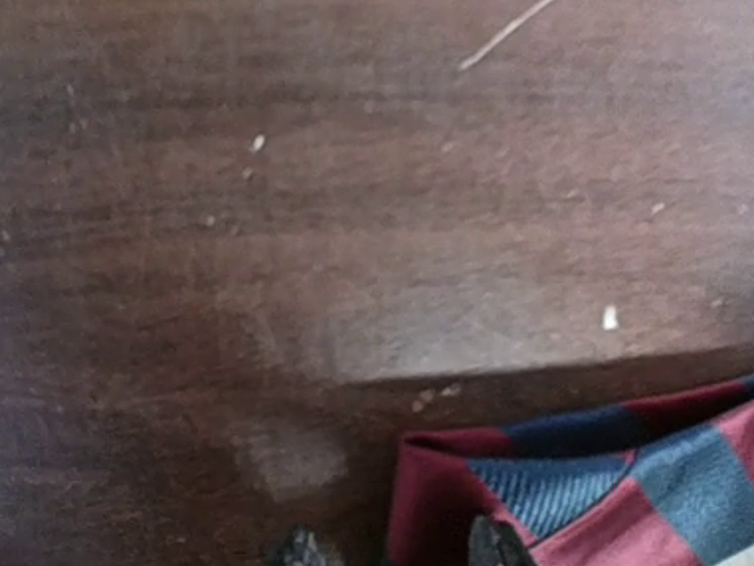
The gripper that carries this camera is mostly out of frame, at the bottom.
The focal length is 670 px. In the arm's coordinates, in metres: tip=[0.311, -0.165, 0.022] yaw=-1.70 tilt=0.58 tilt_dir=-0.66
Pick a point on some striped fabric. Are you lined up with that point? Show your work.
Striped fabric: at (634, 495)
Spot straight below the gripper: (381, 528)
Error right in the picture ≈ 0.051 m
Error up in the picture ≈ -0.002 m
Picture right, in the arm's axes = (cos(yaw), sin(yaw)) = (cos(-1.70), sin(-1.70)) = (-0.129, -0.992)
Picture up, in the arm's axes = (-sin(yaw), cos(yaw)) = (0.992, -0.129)
Move = error right * picture right + error up * picture up = 0.051 * (-0.129, -0.992) + (-0.002) * (0.992, -0.129) = (-0.009, -0.050) m
New position = tip + move = (0.311, -0.165) + (-0.009, -0.050) = (0.302, -0.215) m
Distance to move = sqrt((-0.009)^2 + (-0.050)^2) = 0.051 m
Lined up (within 0.02 m)? 0.051 >= 0.02, so no
